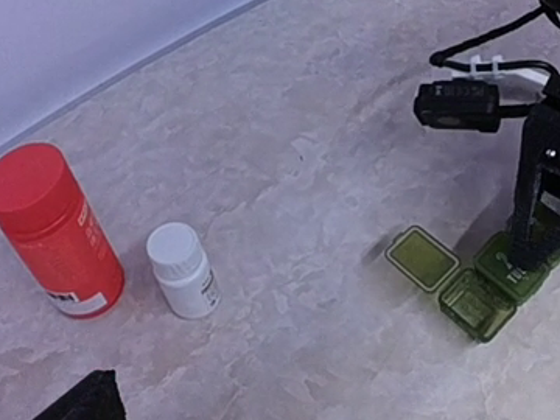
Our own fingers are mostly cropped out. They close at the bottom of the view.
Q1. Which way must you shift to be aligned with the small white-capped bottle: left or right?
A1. left

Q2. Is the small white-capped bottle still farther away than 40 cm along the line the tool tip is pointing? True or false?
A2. false

